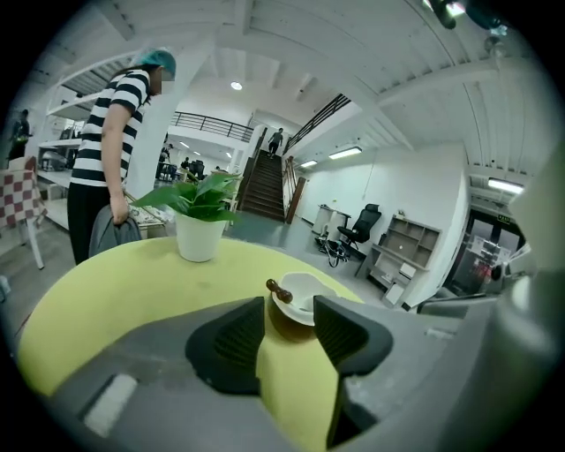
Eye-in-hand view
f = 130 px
need distance pixel (325, 233) to the cup at (303, 298)
(Unit: m) Just the number.
Answer:
3.03
Looking at this photo, what's the depth of the cup at (303, 298) (m)? Just the number.
Answer:
0.19
How far away from the viewer does pixel (342, 151) sit (m)? Just the number.
Answer:
2.59
what depth is pixel (221, 133) at
(Unit: m) Just the number.
Answer:
5.17
How far from the camera would you say pixel (254, 267) is (m)? Just the number.
Answer:
0.30
Taking depth into account, what's the distance between pixel (207, 290) and pixel (221, 133) (m)? Just the number.
Answer:
7.35
Report the depth value at pixel (266, 213). (Unit: m) Just the number.
Answer:
3.23
